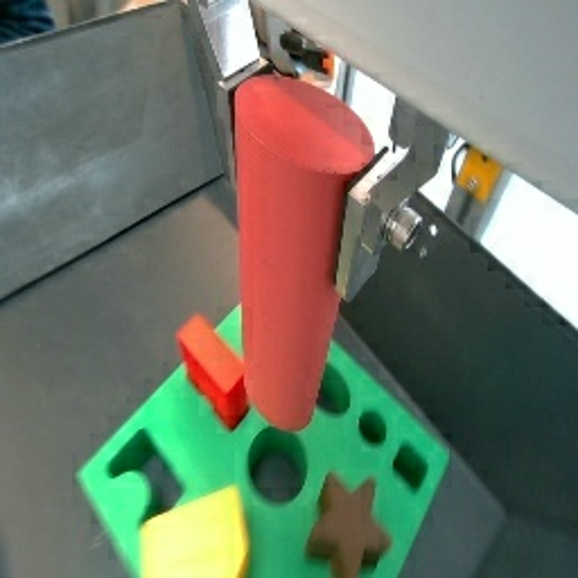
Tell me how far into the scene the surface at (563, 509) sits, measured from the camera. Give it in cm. 30.0 centimetres
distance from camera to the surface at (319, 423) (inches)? 12.7 inches
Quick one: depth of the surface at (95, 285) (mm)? 447 millimetres
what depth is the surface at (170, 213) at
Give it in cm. 51.6 centimetres
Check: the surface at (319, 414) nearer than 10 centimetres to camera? No
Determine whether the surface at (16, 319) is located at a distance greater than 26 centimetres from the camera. Yes
